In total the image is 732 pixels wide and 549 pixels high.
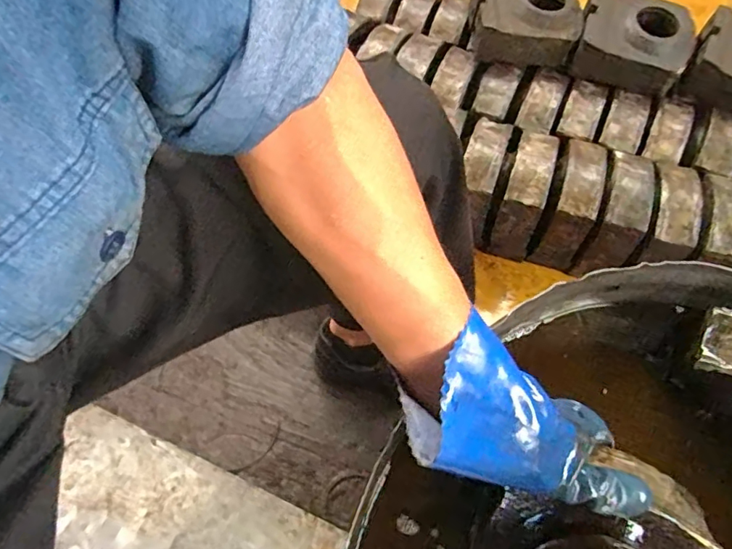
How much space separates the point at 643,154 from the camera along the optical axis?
886mm

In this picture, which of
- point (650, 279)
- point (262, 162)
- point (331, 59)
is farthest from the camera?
point (650, 279)

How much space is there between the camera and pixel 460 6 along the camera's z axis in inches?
41.19

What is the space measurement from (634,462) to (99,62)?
446 mm

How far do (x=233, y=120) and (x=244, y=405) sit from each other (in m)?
0.62

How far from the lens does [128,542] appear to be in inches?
28.20

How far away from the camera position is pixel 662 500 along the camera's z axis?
377 mm

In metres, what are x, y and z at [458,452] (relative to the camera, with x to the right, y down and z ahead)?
(0.053, 0.102, 0.297)

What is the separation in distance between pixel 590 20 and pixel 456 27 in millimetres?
252

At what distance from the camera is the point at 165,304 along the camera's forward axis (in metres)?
0.43

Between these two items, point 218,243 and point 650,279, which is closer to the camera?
point 218,243

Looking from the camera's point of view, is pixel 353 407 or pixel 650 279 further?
pixel 353 407

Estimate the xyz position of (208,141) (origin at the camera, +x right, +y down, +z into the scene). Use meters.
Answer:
(-0.085, -0.072, 0.290)

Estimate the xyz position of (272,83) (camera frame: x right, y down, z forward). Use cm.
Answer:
(-4.7, -9.6, 26.8)

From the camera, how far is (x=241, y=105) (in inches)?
10.57

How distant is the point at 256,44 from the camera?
0.832 feet

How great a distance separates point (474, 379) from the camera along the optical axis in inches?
12.41

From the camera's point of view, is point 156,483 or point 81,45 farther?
point 156,483

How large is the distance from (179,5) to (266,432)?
2.166 feet

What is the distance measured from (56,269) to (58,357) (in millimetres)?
154

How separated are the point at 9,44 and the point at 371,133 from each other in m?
0.17

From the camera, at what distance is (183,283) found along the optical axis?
1.396ft

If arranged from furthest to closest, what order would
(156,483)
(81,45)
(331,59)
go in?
(156,483) → (331,59) → (81,45)
